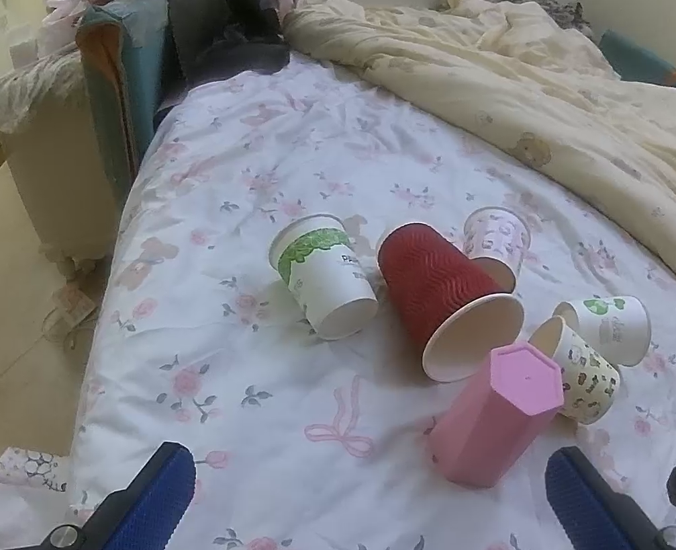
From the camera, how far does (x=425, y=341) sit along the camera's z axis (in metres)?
0.275

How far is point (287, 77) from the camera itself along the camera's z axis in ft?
2.390

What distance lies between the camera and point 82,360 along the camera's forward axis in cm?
79.1

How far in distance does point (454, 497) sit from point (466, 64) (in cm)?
71.2

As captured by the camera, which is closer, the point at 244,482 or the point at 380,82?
the point at 244,482

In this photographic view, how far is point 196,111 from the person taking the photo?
54.9 cm

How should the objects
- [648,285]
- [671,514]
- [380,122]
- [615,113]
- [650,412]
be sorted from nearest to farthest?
1. [671,514]
2. [650,412]
3. [648,285]
4. [380,122]
5. [615,113]

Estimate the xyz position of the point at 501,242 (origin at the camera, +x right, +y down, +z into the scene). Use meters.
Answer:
(0.144, -0.032, 0.347)

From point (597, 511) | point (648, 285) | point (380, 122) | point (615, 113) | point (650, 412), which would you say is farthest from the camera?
point (615, 113)

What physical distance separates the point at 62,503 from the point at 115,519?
0.589 m

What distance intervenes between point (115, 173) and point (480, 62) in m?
0.704

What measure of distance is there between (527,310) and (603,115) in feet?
2.127

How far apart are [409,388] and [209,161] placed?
0.355 meters

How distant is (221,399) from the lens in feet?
0.888

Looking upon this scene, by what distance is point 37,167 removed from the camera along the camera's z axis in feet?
2.207

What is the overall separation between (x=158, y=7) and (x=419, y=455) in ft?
2.125

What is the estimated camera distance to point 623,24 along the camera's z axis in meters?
1.117

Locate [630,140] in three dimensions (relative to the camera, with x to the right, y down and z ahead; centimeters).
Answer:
(52.0, -26.7, 58.7)

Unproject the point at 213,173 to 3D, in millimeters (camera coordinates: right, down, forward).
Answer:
(-146, -122, 462)

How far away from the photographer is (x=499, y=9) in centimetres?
112.9

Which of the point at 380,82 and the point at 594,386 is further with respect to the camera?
the point at 380,82

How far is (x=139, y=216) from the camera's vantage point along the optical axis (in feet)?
1.323

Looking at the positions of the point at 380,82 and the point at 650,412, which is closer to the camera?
the point at 650,412
